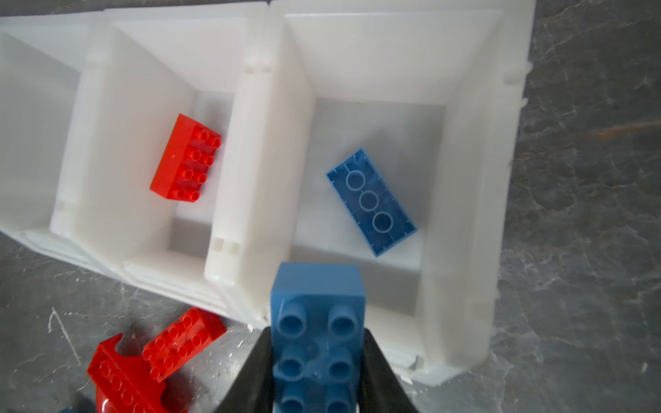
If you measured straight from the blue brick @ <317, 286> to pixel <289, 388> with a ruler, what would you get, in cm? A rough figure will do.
Just about 3 cm.
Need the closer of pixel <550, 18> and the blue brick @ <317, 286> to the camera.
The blue brick @ <317, 286> is closer.
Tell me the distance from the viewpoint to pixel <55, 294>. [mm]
Estimated at 256 mm.
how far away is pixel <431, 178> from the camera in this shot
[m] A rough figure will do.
Maybe 0.16 m.
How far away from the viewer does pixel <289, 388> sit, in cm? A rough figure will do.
About 8 cm.
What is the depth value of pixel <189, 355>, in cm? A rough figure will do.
That's 19 cm.
